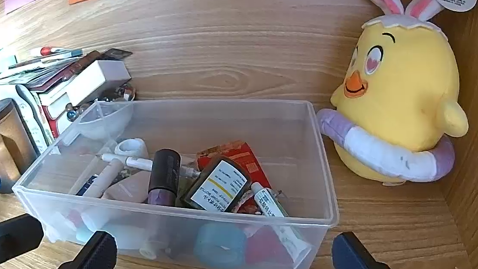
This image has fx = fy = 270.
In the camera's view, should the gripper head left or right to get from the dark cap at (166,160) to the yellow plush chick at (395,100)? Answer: right
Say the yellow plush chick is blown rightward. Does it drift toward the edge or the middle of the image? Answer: the edge
